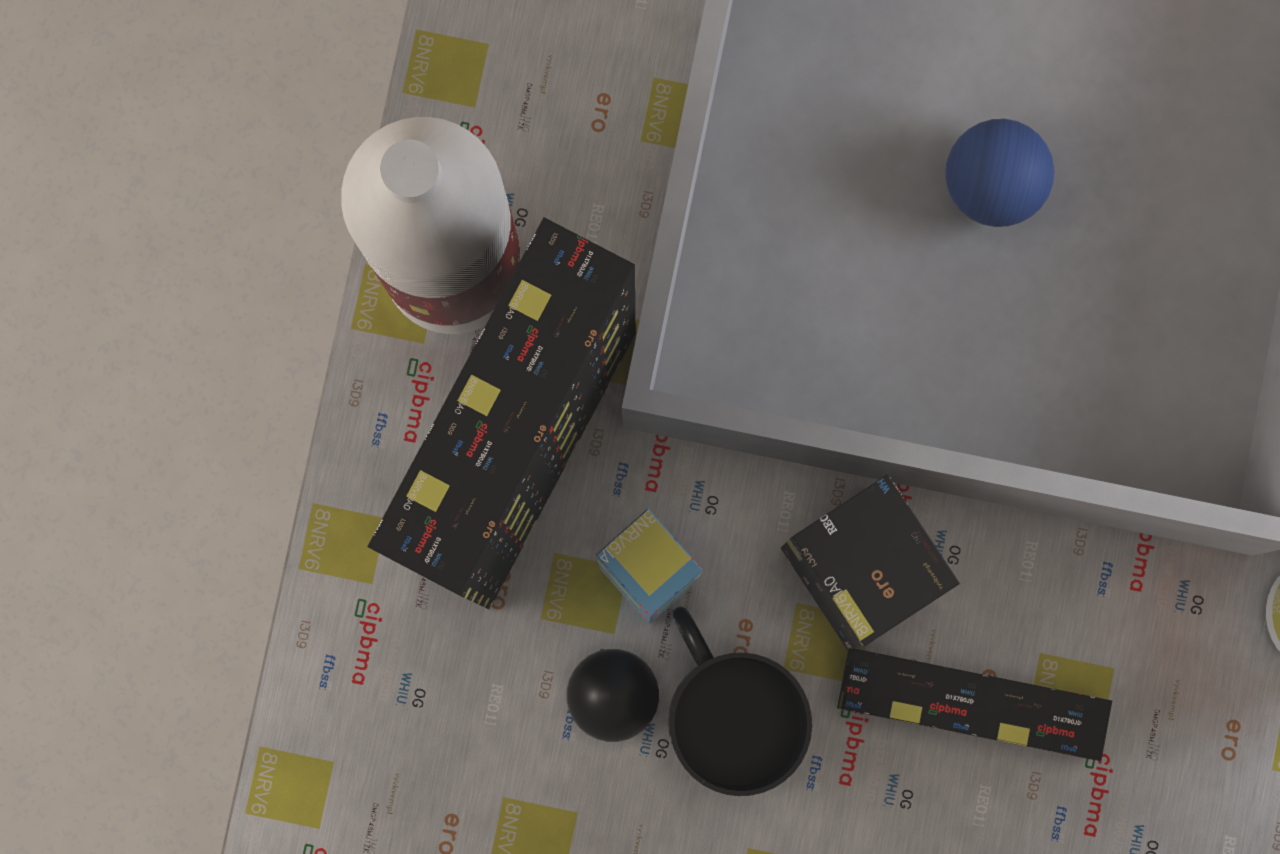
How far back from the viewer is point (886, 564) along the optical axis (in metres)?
1.50

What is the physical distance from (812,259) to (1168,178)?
0.757ft

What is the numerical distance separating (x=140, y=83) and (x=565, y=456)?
941 mm

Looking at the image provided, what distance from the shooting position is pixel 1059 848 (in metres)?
1.61

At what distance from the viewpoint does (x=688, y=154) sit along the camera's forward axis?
1.53 m

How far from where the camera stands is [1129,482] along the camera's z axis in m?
1.63

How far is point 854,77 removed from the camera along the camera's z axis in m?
1.65

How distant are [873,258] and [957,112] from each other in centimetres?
10.8

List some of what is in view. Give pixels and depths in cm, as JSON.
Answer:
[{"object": "box", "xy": [869, 564], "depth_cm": 149.7}]

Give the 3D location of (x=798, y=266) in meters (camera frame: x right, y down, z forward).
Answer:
(0.100, -0.101, 1.640)

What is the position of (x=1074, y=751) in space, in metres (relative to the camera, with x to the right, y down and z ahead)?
(0.261, 0.195, 1.567)

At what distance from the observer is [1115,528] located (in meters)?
1.63

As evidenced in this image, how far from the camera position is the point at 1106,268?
1.64 meters

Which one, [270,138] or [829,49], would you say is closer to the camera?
[829,49]

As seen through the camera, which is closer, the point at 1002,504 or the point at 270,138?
the point at 1002,504

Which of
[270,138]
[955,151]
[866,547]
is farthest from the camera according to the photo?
[270,138]

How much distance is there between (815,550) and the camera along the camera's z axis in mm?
1498

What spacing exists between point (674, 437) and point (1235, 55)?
16.97 inches
